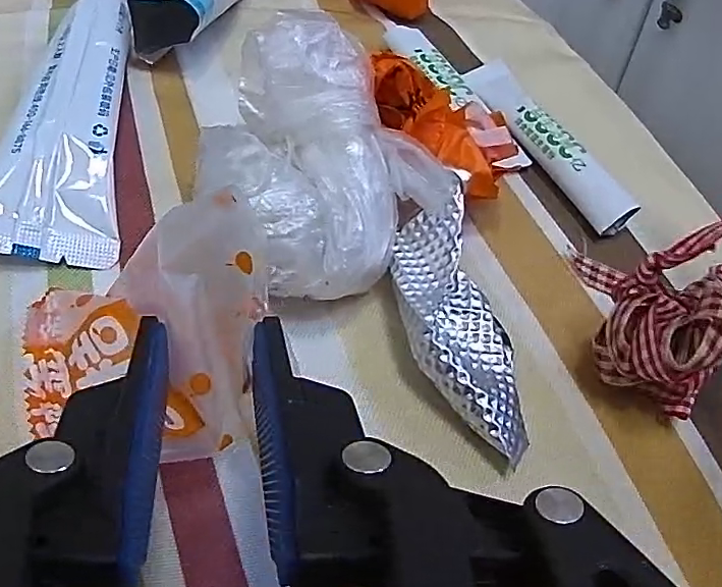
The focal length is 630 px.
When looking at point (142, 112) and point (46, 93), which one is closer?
point (46, 93)

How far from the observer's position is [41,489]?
0.228 ft

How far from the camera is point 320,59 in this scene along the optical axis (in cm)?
15.9

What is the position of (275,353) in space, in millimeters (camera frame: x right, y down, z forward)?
(-15, 10, 109)

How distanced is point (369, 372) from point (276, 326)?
1.75 inches

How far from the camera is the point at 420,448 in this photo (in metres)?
0.144

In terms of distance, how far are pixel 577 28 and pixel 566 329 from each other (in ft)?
1.844

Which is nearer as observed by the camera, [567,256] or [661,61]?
[567,256]

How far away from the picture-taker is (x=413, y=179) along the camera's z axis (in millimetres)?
159

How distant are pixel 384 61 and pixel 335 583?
0.151 m

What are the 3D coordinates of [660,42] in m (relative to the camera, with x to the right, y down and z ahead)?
(0.311, -0.226, 0.540)

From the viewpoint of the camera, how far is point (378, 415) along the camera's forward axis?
0.483 ft

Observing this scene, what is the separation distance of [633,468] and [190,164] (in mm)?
158

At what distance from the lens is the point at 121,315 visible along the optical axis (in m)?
0.116

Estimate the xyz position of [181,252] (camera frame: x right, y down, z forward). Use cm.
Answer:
(-3.3, -0.7, 11.4)

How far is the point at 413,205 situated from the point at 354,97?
0.033m

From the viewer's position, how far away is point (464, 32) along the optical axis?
0.290 m

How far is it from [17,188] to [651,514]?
0.187m

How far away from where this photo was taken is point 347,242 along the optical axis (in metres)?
0.145

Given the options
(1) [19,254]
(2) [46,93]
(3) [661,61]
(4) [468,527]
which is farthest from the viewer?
(3) [661,61]

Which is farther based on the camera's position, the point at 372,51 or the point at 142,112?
the point at 372,51

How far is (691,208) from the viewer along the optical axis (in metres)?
0.231

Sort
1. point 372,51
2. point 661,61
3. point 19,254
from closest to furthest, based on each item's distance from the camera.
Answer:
1. point 19,254
2. point 372,51
3. point 661,61
